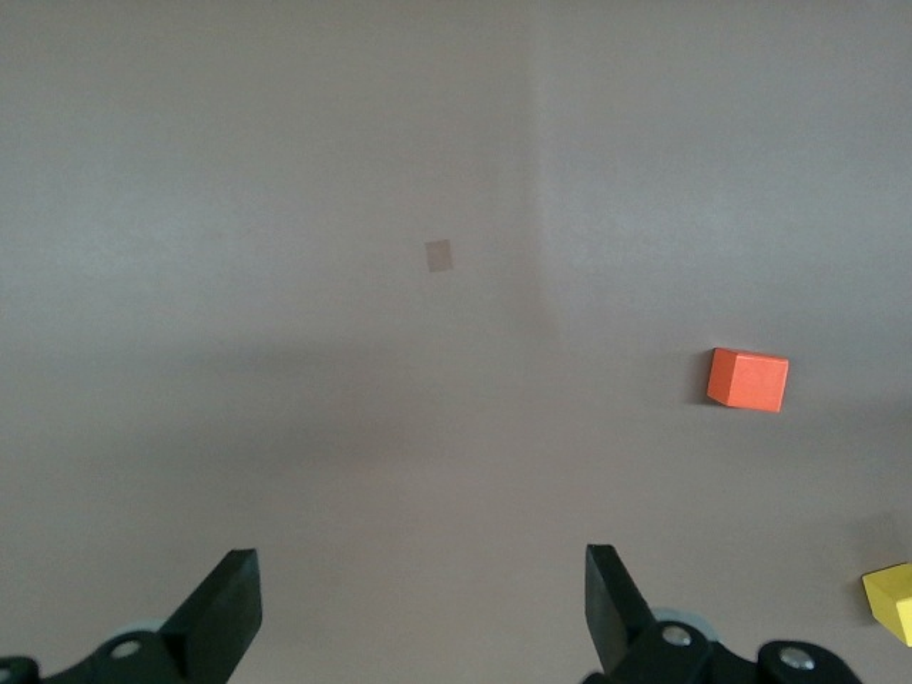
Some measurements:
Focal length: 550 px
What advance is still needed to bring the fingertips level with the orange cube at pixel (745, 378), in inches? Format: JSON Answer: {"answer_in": 13.1}
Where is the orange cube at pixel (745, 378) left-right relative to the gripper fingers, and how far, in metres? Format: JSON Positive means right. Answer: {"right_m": 0.267}
